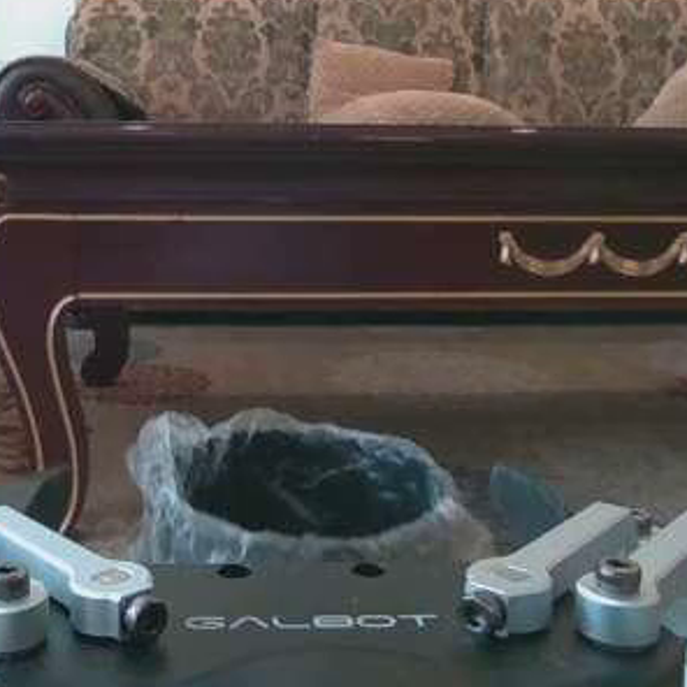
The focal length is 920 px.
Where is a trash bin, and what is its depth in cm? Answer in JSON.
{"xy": [254, 488], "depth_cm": 76.4}
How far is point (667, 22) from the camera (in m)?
2.853
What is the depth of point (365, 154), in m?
1.030
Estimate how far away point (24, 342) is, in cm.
107.4
